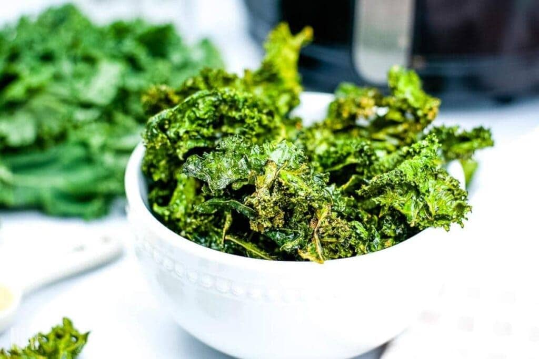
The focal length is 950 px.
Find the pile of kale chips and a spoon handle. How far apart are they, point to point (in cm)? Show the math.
Pile of kale chips: pixel (296, 166), depth ≈ 38.8 cm
Spoon handle: pixel (75, 262), depth ≈ 50.7 cm
Gap across the image ≈ 12.4 cm
Depth gap = 50.7 − 38.8 = 11.9 cm
Straight-line distance = √(gap across the image² + depth gap²) = √(12.4² + 11.9²) = 17.2 cm
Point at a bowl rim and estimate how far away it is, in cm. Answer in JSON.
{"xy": [229, 258], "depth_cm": 38.3}
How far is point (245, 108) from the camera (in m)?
0.425
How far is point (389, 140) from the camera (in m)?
0.461
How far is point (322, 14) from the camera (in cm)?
59.2
